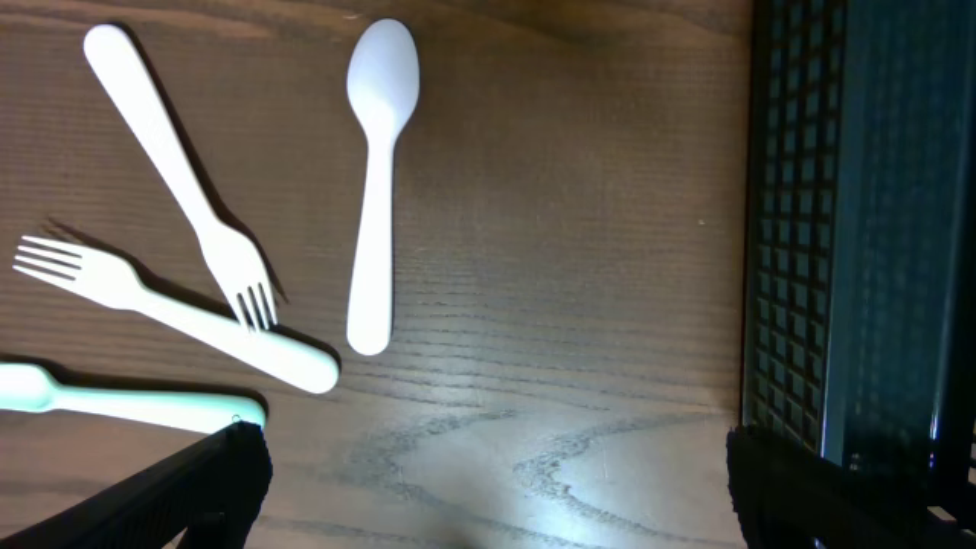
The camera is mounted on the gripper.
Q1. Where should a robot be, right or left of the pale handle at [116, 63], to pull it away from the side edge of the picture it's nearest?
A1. Right.

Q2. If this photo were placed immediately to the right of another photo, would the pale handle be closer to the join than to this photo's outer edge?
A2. Yes.

